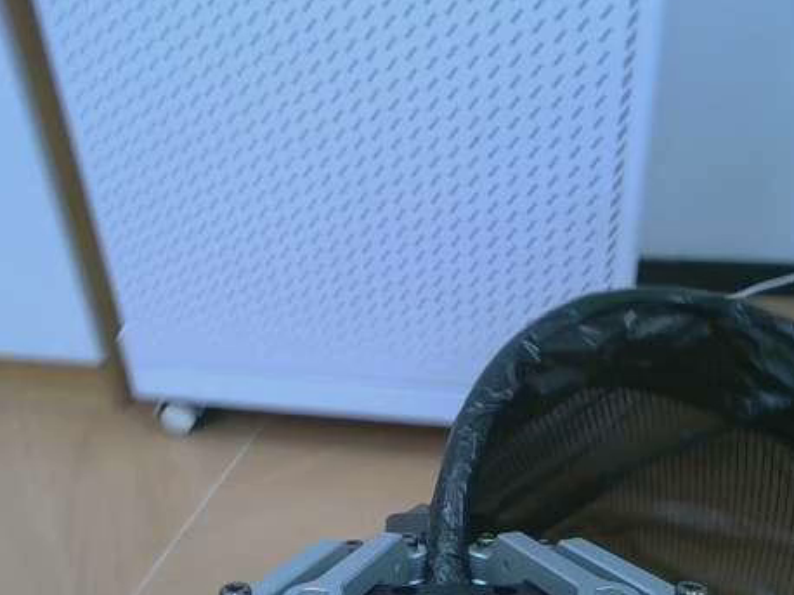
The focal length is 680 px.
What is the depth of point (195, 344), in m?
0.76
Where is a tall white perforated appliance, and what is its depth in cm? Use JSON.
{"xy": [368, 151], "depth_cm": 60.5}
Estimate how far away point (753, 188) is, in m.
1.03
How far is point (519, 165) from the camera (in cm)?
58.1
